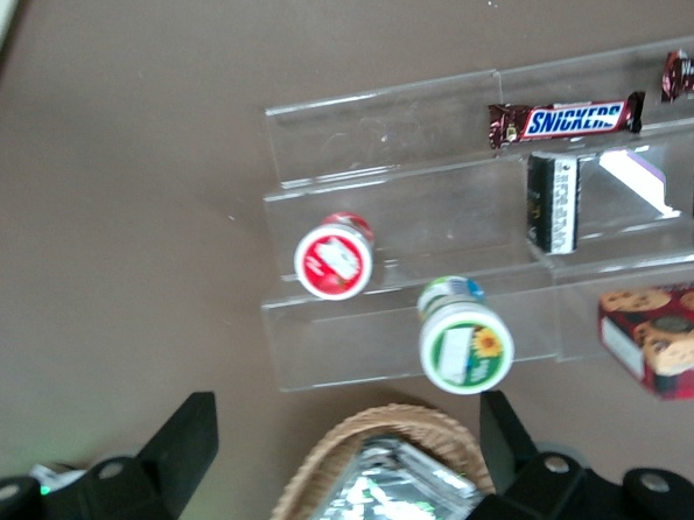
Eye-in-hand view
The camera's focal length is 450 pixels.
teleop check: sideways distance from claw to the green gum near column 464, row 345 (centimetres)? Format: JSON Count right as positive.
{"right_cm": 6.0}
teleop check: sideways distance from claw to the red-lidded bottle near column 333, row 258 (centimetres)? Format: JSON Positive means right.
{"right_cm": -2.4}
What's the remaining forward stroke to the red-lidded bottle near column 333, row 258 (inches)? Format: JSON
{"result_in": 6.7}
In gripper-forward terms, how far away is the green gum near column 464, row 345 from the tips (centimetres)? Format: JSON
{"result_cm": 10.9}
